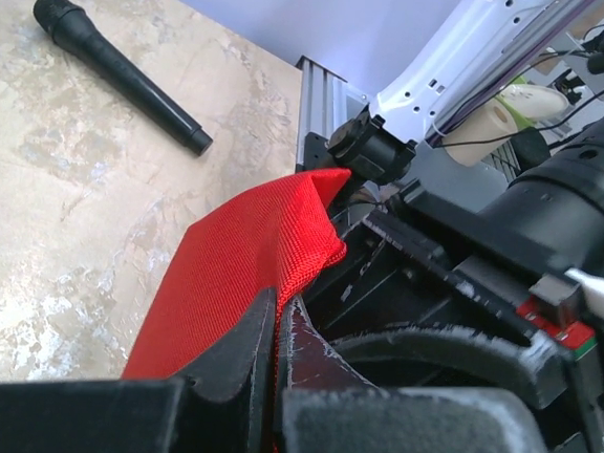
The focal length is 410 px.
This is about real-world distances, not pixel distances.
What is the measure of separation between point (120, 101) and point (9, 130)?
0.405 feet

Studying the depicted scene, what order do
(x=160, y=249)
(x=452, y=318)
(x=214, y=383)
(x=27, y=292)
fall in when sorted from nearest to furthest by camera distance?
1. (x=214, y=383)
2. (x=452, y=318)
3. (x=27, y=292)
4. (x=160, y=249)

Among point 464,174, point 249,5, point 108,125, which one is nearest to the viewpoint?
point 108,125

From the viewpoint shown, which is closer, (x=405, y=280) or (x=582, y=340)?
(x=582, y=340)

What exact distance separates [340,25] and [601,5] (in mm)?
387

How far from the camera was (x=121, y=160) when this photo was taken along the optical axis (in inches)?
17.11

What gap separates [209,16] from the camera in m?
0.67

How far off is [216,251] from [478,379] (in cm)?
11.3

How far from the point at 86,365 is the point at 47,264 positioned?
0.304 feet

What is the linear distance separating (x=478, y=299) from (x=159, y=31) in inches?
23.60

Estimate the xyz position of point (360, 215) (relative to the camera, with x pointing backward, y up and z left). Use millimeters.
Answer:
(-575, 15, -82)

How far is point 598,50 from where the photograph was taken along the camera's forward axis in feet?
0.59

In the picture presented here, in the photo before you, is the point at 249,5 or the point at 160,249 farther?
the point at 249,5

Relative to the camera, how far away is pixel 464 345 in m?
0.12

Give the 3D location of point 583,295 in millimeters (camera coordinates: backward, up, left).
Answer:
(-105, -18, -74)

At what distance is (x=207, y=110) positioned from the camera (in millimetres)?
545

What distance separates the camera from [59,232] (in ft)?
1.19

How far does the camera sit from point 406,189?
170mm

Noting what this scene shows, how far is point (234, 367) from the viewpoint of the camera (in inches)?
3.18

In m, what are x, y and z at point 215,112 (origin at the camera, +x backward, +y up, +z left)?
(-0.552, 0.153, 0.117)

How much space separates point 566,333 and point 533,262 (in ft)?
0.07

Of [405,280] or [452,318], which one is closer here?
[452,318]

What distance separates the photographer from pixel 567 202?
0.14 meters
